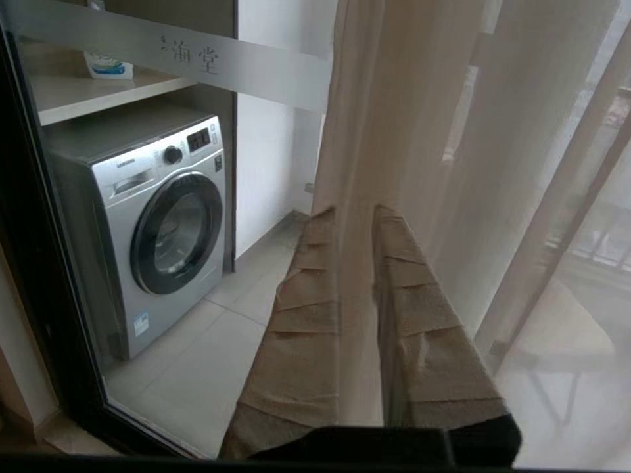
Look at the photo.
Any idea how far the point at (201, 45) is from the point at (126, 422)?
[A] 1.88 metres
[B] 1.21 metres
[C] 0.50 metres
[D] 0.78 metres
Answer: [B] 1.21 metres
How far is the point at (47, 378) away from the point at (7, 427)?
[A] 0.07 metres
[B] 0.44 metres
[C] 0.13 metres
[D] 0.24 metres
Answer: [D] 0.24 metres
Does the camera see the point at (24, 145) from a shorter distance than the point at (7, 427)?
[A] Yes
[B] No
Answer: [A] Yes
